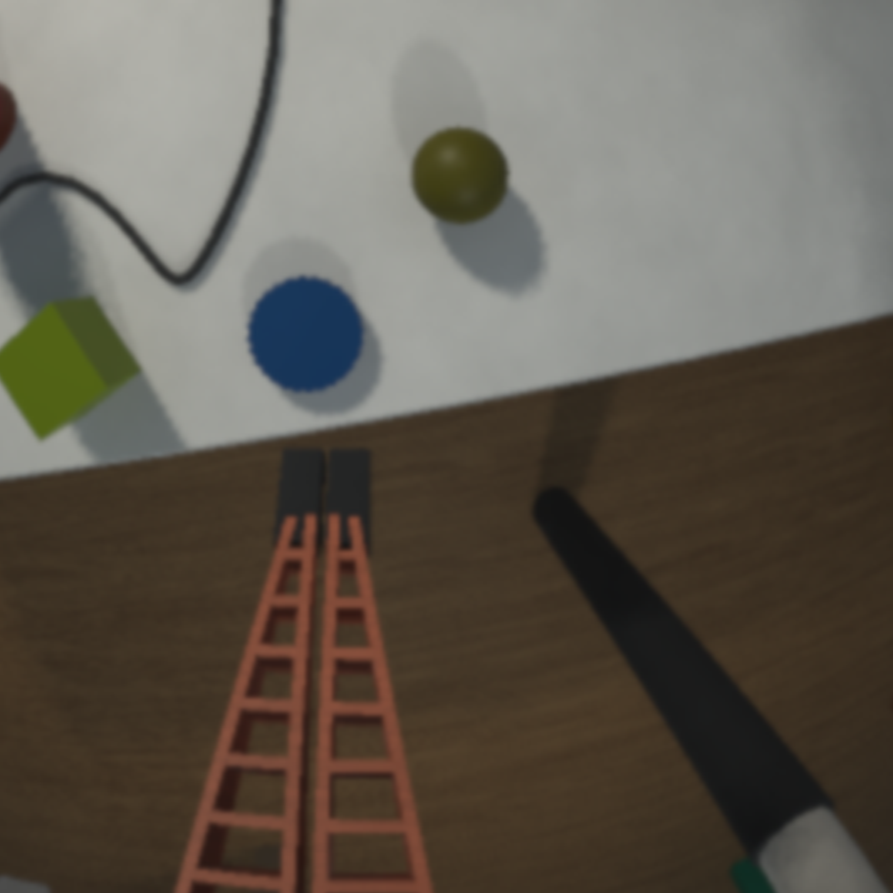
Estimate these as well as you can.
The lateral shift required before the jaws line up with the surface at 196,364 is 68mm to the left.
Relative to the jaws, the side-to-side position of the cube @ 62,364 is 113mm to the left.
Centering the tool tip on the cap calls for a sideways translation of 16mm to the left.
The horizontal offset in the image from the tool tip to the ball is 43mm to the right.
